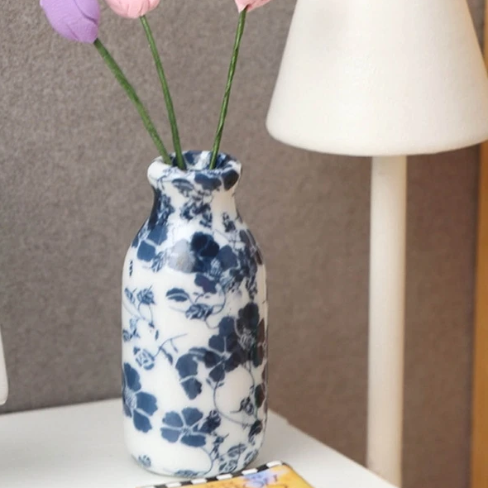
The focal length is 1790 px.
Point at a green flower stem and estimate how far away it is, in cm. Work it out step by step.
Location: (228, 89)
Endpoints: (212, 169), (245, 7)
Size in the image = sqrt((245 - 212)**2 + (169 - 7)**2) = 165 px
Physical size ~ 1.4 cm
Depth = focal length * physical size / size in the image = 1790 * 1.4 / 165 = 15.2 cm
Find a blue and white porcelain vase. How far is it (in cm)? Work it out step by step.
Location: (194, 325)
Endpoints: (194, 476), (197, 151)
Size in the image = sqrt((197 - 194)**2 + (476 - 151)**2) = 325 px
Physical size ~ 2.8 cm
Depth = focal length * physical size / size in the image = 1790 * 2.8 / 325 = 15.4 cm
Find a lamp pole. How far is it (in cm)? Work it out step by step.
Location: (386, 314)
Endpoints: (386, 478), (389, 158)
Size in the image = sqrt((389 - 386)**2 + (478 - 158)**2) = 320 px
Physical size ~ 3.1 cm
Depth = focal length * physical size / size in the image = 1790 * 3.1 / 320 = 17.3 cm
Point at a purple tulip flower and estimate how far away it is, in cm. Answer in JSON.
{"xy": [72, 10], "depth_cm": 15.0}
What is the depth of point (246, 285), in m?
0.154
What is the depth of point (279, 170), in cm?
18.1
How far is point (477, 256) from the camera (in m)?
0.192
